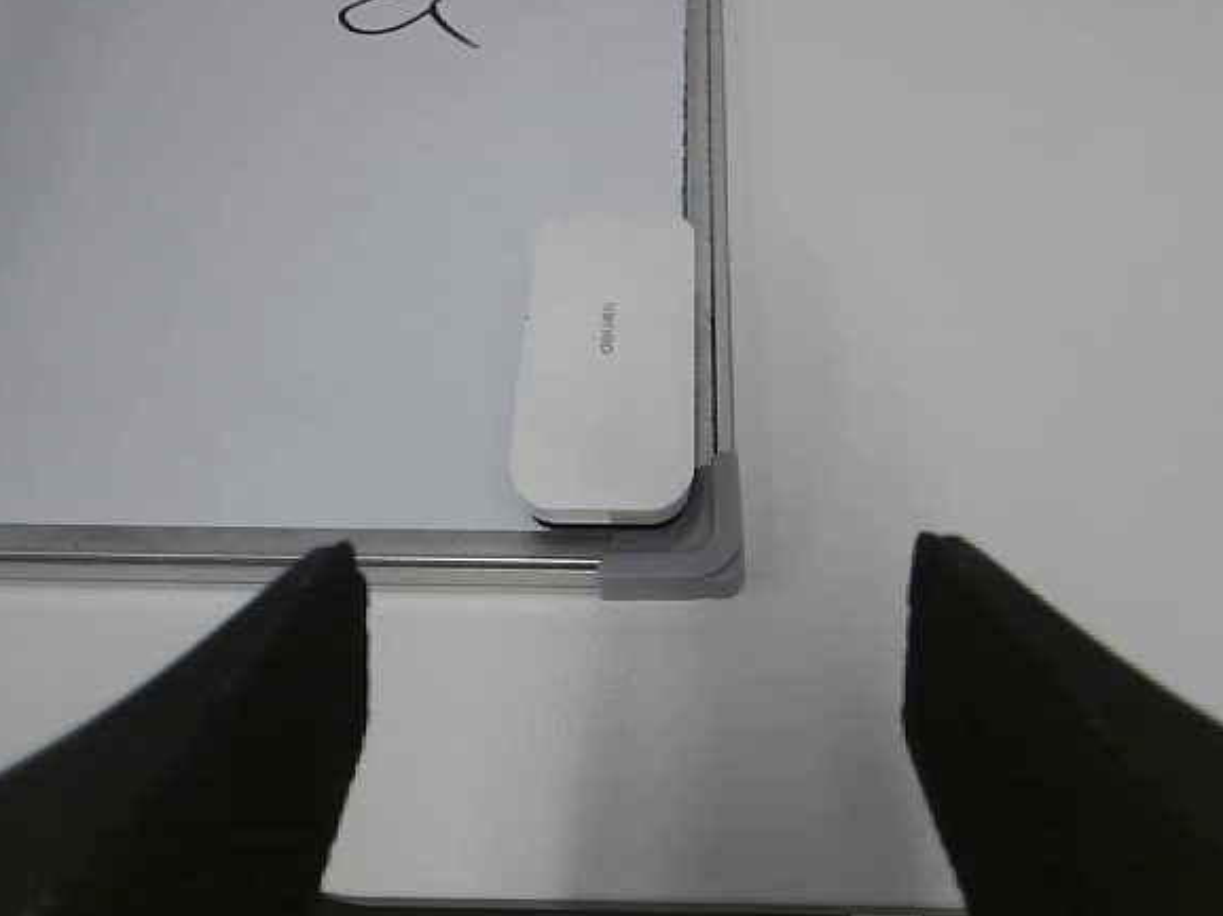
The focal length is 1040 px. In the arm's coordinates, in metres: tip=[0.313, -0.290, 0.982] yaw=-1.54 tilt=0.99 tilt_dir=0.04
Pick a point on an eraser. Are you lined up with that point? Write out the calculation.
Eraser: at (606, 369)
Spot straight below the gripper: (631, 871)
Error right in the image: about -0.006 m
Error up in the image: about 0.152 m
Image right, in the arm's axes = (cos(yaw), sin(yaw)) = (cos(-1.54), sin(-1.54)) = (0.031, -1.000)
Image up, in the arm's axes = (-sin(yaw), cos(yaw)) = (1.000, 0.031)
Move = error right * image right + error up * image up = -0.006 * (0.031, -1.000) + 0.152 * (1.000, 0.031) = (0.152, 0.011) m
New position = tip + move = (0.313, -0.290) + (0.152, 0.011) = (0.465, -0.279) m
Length of the move = sqrt(0.152^2 + 0.011^2) = 0.152 m
Lined up (within 0.02 m)? 0.152 >= 0.02, so no
